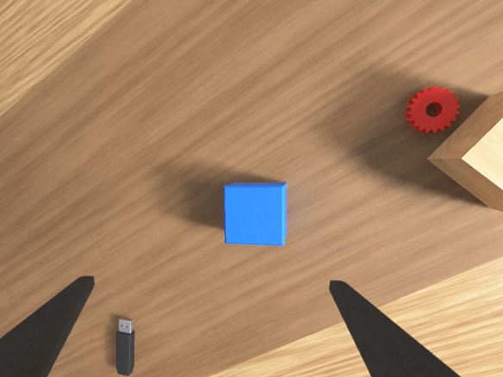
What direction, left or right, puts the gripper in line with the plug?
left
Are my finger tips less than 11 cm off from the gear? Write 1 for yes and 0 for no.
0
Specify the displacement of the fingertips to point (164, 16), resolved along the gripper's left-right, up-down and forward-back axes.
3.9 cm to the left / 12.0 cm up / 20.3 cm forward
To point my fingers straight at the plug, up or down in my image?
down
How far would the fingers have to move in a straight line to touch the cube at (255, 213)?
12.0 cm
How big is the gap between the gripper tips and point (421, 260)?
20.0 cm
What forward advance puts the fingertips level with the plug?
14.8 cm
